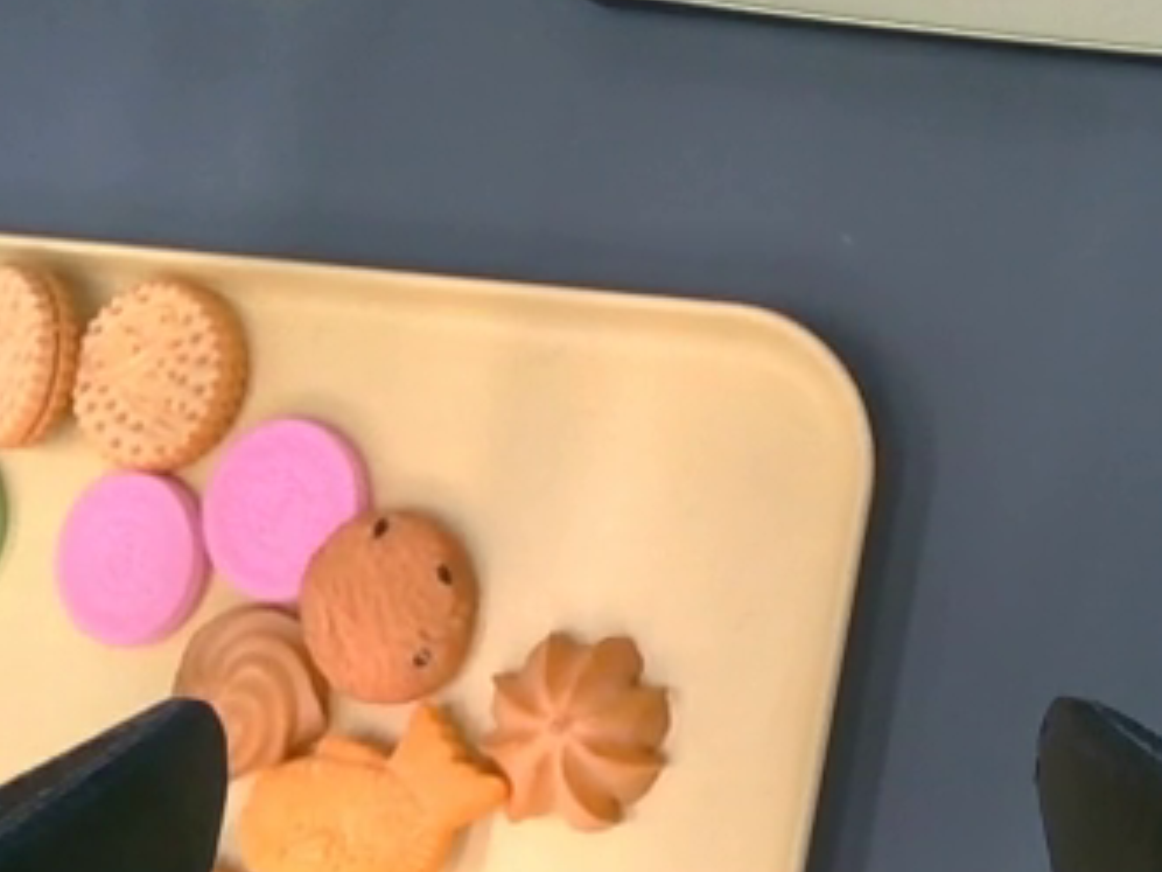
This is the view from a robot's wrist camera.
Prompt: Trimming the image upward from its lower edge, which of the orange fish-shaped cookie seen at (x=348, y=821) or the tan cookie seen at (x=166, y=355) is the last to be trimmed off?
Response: The tan cookie

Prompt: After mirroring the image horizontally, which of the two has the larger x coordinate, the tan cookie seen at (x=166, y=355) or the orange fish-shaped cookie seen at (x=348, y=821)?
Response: The tan cookie

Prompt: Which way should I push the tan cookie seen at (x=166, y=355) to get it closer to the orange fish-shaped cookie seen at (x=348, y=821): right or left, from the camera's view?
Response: Right

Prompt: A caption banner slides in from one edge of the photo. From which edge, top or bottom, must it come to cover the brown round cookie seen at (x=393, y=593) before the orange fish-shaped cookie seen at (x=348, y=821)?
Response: Top

